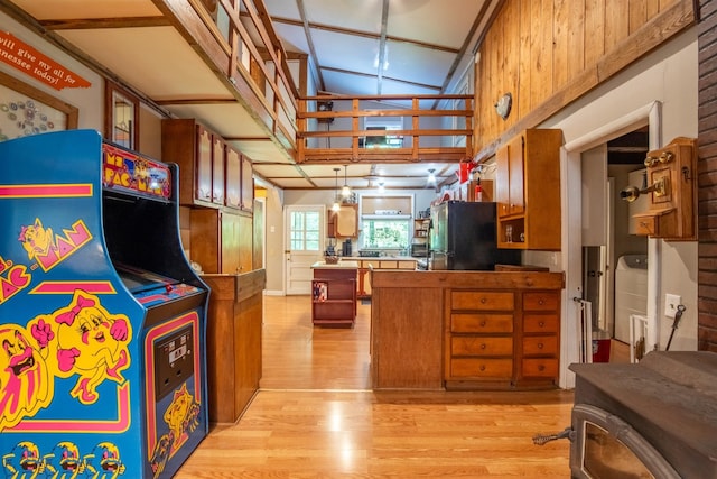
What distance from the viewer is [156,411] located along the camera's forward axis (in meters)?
1.61

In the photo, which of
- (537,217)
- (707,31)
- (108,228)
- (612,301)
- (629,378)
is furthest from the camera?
(612,301)

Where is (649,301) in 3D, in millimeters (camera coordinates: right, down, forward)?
(1560, 331, 1779)

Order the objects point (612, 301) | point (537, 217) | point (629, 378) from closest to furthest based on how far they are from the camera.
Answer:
point (629, 378)
point (537, 217)
point (612, 301)

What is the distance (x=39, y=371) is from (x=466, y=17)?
4914mm

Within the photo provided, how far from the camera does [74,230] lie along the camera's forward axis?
1454 millimetres

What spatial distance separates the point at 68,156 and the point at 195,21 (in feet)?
3.35

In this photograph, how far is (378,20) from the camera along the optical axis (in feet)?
14.3

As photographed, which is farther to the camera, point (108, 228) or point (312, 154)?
point (312, 154)

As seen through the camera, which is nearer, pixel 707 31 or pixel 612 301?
pixel 707 31

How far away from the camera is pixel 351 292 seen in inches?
192

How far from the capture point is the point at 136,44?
192cm

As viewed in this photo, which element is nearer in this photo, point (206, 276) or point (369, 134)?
point (206, 276)

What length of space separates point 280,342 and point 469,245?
8.22ft

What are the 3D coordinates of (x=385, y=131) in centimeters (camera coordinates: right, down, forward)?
(40, -156, 481)

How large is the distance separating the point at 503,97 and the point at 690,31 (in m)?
2.07

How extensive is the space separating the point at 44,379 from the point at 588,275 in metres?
4.97

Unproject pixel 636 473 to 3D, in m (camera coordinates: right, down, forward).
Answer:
(0.83, 0.70, 0.98)

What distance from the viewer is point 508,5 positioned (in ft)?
11.4

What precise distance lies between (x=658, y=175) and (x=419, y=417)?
201 centimetres

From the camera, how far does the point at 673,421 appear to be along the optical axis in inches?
32.9

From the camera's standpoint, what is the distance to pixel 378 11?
13.7 ft

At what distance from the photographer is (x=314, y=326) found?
4793 mm
